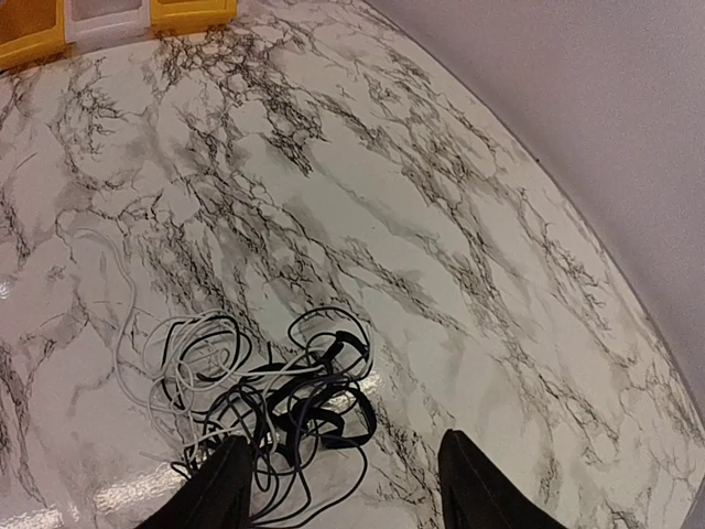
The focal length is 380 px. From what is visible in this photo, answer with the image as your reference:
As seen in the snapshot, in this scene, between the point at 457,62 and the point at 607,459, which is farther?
the point at 457,62

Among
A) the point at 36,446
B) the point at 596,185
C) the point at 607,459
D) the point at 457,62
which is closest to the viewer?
the point at 36,446

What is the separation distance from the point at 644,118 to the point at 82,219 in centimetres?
59.4

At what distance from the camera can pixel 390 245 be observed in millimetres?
328

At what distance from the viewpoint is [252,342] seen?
0.256 metres

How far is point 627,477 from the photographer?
0.259m

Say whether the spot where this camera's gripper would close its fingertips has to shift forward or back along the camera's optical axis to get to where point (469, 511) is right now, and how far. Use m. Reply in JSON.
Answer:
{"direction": "back", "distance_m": 0.022}

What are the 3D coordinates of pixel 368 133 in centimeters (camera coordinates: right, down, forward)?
(2.7, -13.9, 39.8)

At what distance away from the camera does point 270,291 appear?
27.9cm

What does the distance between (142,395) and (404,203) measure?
0.278 m

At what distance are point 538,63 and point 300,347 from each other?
47.2cm

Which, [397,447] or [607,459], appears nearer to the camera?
[397,447]

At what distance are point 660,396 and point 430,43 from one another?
24.77 inches

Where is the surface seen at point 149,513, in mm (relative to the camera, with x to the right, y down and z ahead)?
(-121, 157, 180)

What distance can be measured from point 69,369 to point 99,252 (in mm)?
95

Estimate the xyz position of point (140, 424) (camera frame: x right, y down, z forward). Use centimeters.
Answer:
(-13.2, 10.6, 20.7)

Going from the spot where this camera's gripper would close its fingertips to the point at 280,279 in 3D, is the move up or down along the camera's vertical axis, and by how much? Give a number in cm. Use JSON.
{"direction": "up", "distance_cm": 3.8}

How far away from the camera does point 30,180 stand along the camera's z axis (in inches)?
10.66

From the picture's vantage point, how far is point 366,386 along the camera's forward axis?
260mm

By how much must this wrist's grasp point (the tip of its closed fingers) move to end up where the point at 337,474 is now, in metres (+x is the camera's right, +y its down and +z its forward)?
(-0.005, 0.088, 0.130)

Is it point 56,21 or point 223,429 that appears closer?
point 223,429

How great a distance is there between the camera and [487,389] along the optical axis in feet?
0.916

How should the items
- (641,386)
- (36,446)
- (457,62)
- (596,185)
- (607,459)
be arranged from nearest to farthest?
(36,446)
(607,459)
(641,386)
(596,185)
(457,62)

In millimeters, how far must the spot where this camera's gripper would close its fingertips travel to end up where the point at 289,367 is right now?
165

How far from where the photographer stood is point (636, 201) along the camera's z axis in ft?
1.233

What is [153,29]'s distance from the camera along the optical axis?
1.325ft

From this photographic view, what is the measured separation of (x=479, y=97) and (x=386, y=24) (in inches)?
8.66
